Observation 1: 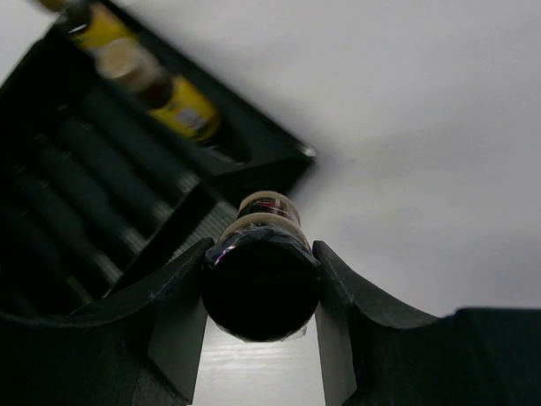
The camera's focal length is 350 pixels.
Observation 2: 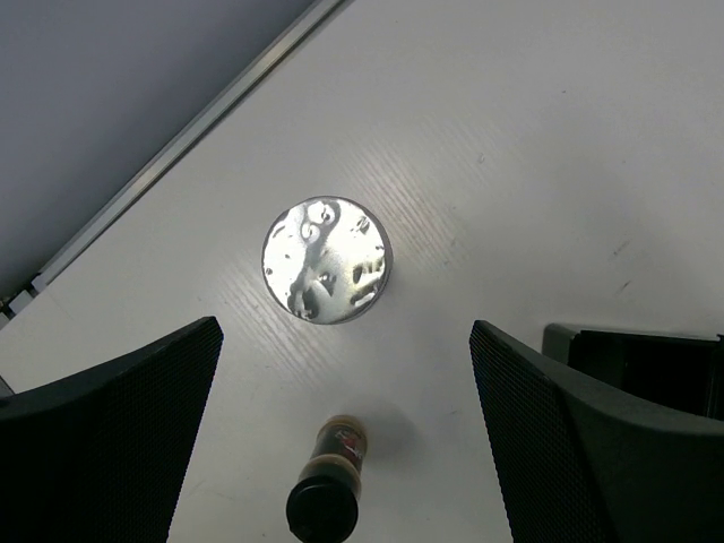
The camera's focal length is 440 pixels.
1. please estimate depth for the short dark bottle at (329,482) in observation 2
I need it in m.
about 0.245m
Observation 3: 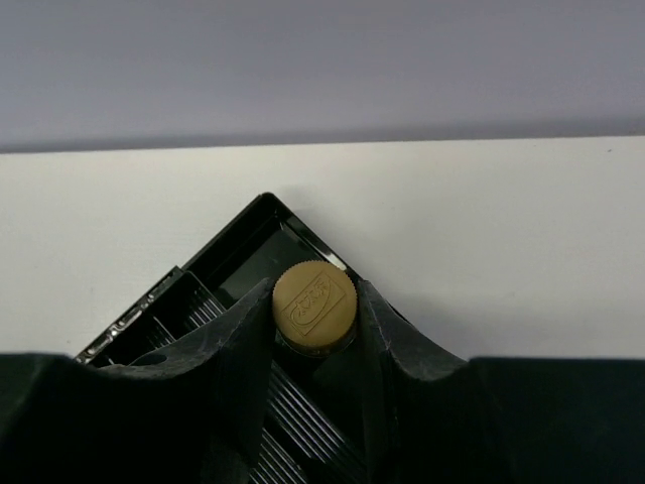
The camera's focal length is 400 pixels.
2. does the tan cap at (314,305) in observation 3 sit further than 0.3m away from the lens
no
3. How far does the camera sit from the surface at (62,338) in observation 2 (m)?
about 0.365m
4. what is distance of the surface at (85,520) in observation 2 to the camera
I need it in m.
about 0.080m
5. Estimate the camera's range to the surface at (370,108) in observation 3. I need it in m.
about 0.334m
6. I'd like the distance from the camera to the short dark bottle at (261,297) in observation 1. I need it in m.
about 0.119m
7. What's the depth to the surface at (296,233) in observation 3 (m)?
about 0.320m
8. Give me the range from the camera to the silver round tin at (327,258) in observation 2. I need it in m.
about 0.193m
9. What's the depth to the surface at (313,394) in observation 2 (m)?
about 0.347m
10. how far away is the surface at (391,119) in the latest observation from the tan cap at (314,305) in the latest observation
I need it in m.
about 0.270m
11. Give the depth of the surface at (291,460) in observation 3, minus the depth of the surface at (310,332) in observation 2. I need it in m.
-0.051m
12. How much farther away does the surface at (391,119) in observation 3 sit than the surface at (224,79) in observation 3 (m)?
about 0.064m
